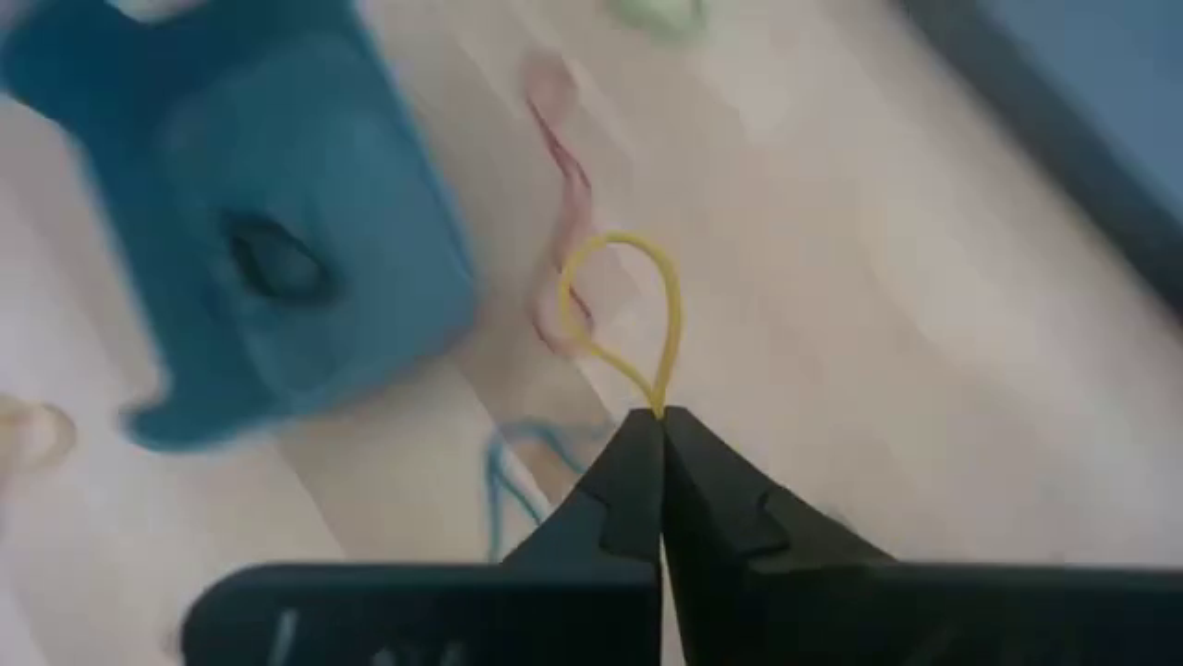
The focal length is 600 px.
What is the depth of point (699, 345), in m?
0.29
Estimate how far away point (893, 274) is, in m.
0.29
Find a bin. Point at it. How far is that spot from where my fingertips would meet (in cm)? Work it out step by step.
Where the fingertips would meet: at (648, 436), depth ≈ 10.9 cm
Bin: at (370, 204), depth ≈ 29.8 cm
Forward = object depth − fingertip depth = 29.8 − 10.9 = 18.9 cm
Right of the fingertips ≈ -12.0 cm
Down from the fingertips ≈ -8.3 cm
Straight-line distance = √(forward² + right² + down²) = √(18.9² + (-12.0)² + (-8.3)²) = 23.9 cm
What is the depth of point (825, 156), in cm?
30.0
